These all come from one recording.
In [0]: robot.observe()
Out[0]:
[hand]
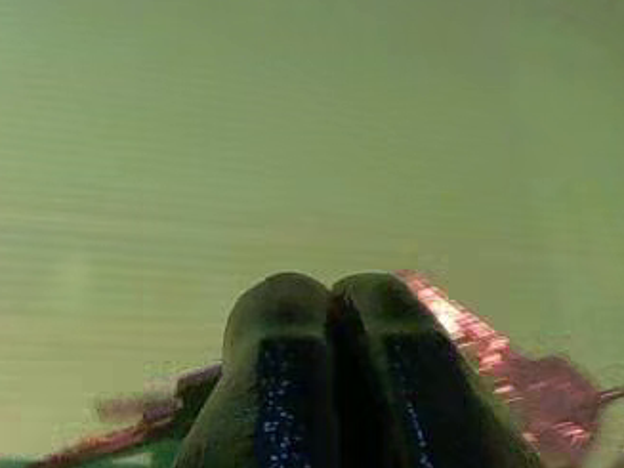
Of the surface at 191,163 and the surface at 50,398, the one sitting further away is the surface at 191,163.
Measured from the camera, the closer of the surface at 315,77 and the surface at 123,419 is the surface at 123,419.
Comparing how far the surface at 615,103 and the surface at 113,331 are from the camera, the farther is the surface at 615,103.
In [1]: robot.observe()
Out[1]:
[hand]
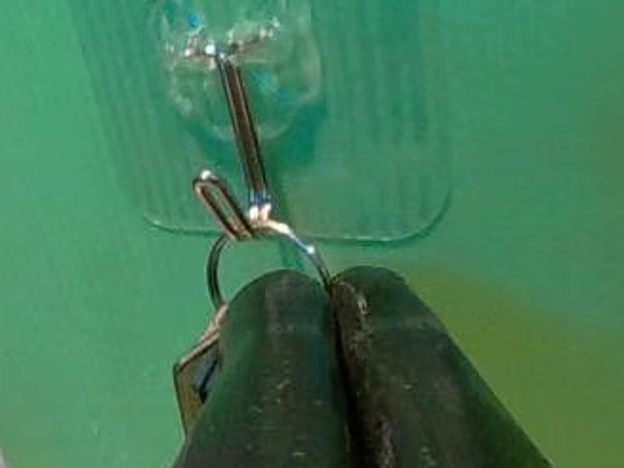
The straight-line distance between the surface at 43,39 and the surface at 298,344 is eight centimetres.
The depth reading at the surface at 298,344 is eight centimetres.
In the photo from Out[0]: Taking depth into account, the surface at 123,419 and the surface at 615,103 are seventeen centimetres apart.
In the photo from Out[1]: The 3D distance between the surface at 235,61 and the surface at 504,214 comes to four centimetres.
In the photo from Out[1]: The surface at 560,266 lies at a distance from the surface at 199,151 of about six centimetres.
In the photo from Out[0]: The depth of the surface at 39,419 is thirteen centimetres.
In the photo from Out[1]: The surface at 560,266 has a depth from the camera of eleven centimetres.
